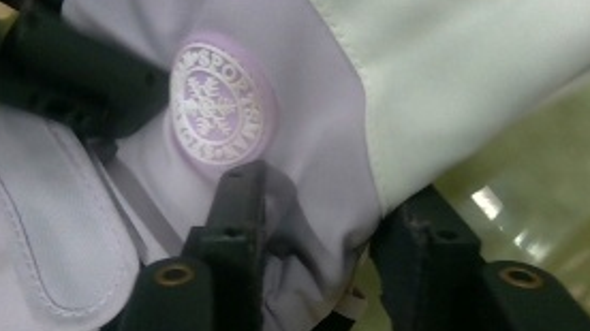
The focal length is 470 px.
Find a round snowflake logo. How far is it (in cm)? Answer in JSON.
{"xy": [219, 105], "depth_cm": 8.8}
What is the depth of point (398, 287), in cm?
8.2
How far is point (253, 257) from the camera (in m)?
0.07
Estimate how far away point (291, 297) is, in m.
0.09
